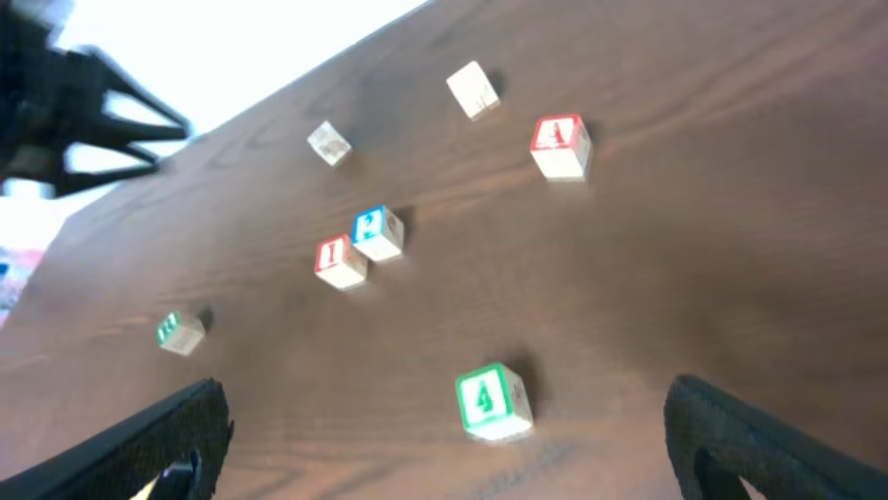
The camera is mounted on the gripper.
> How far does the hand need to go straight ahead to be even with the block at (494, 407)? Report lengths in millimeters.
108
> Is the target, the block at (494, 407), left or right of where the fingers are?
right
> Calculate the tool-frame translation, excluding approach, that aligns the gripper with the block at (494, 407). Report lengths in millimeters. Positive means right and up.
(28, -102)
